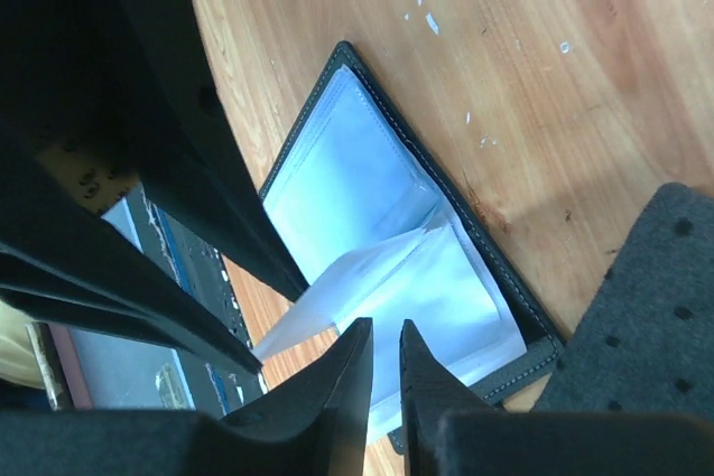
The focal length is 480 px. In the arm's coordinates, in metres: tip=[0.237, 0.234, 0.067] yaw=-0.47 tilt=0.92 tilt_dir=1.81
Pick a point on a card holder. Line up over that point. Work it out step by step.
Card holder: at (530, 366)
Going straight down, the gripper lands at: (462, 299)
Gap right in the image: about 0.028 m
Gap up in the image: about -0.020 m
Image right, in the arm's axes = (cos(yaw), sin(yaw)) = (cos(-0.47), sin(-0.47)) = (0.892, -0.453)
Image up, in the arm's axes = (-sin(yaw), cos(yaw)) = (0.453, 0.892)
Move = gap right * image right + gap up * image up = 0.028 * (0.892, -0.453) + (-0.020) * (0.453, 0.892) = (0.016, -0.031) m
Goal = tip + move = (0.237, 0.234) + (0.016, -0.031) = (0.253, 0.203) m
Length of the move = sqrt(0.016^2 + (-0.031)^2) = 0.035 m
Lined up before moving (within 0.02 m)? 0.035 >= 0.02, so no
